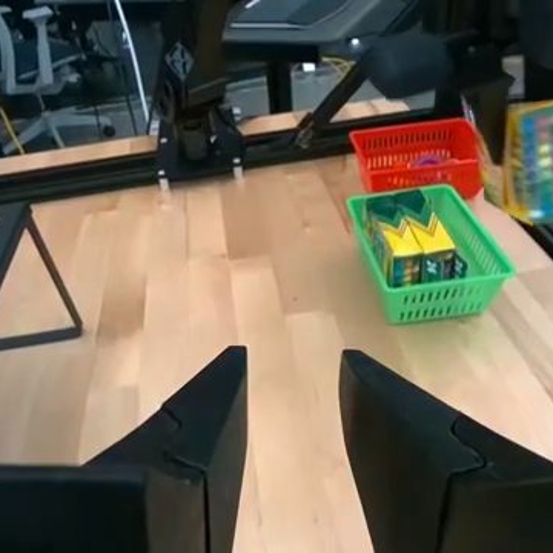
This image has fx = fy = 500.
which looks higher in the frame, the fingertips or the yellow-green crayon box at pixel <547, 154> The yellow-green crayon box at pixel <547, 154> is higher in the frame.
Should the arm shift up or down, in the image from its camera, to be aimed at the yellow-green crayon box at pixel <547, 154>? Shift up, then it points at the yellow-green crayon box at pixel <547, 154>.
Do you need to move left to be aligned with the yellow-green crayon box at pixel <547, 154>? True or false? false
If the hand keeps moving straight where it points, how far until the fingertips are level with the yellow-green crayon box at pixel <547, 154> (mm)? 226 mm ahead.
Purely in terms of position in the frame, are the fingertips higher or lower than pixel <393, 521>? In the frame, the fingertips appear higher than pixel <393, 521>.
